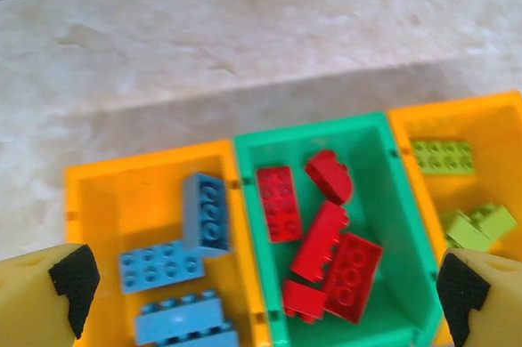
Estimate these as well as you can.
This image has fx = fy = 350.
displacement to the light blue lego located at (162, 264), fingertip origin, gripper axes
(a) left 3.2 in; down 5.6 in; forward 5.4 in
(b) right 3.2 in; up 5.6 in; forward 5.4 in
(c) right 3.2 in; down 5.6 in; forward 5.4 in
(d) left 3.2 in; up 5.6 in; forward 5.4 in
a
So is the lime green lego located at (439, 157) left of the fingers, or right of them?
(a) left
(b) right
b
How does the arm need to move the fingertips, in the gripper frame, to reach the red lego located at (348, 284)?
(a) left 2.7 in; down 6.3 in; forward 5.2 in
(b) right 2.7 in; up 6.3 in; forward 5.2 in
(c) left 2.7 in; up 6.3 in; forward 5.2 in
(d) right 2.7 in; down 6.3 in; forward 5.2 in
d
I need the approach-axis distance from the fingertips to the green container located at (403, 311).
(a) 2.9 in
(b) 4.6 in
b
Would a 20 in advance of the TCP along its approach vector fall short of the lime green lego located at (439, 157)?
(a) No
(b) Yes
a
In the gripper's own frame, what is the left/right and up/down move toward the green container located at (403, 311)?
(a) left 4.3 in; down 6.8 in
(b) right 4.3 in; down 6.8 in
(c) left 4.3 in; up 6.8 in
(d) right 4.3 in; up 6.8 in
b
